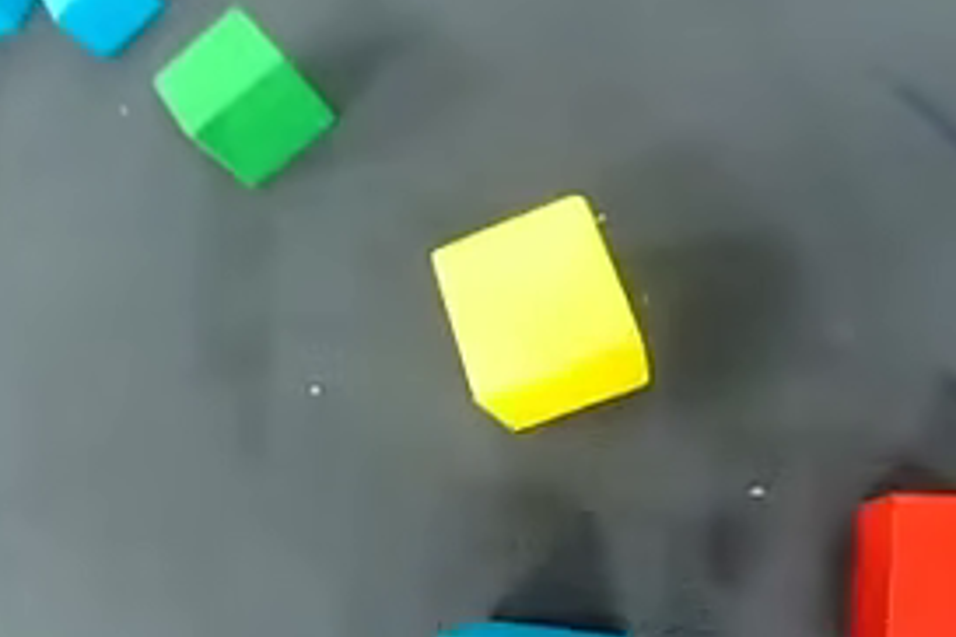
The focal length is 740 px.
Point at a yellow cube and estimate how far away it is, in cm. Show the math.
Pixel: (551, 341)
Opposite edges: (458, 344), (620, 286)
Span in the image = sqrt((620 - 458)^2 + (344 - 286)^2) = 172 px
True span: about 2.9 cm
Distance = focal length * true span / span in the image = 740 * 2.9 / 172 = 12.5 cm
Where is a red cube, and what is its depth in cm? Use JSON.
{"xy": [954, 568], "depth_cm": 9.6}
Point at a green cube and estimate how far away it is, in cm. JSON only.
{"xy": [229, 89], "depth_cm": 15.6}
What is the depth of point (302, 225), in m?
0.178
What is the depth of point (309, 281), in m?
0.174
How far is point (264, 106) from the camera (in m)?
0.162
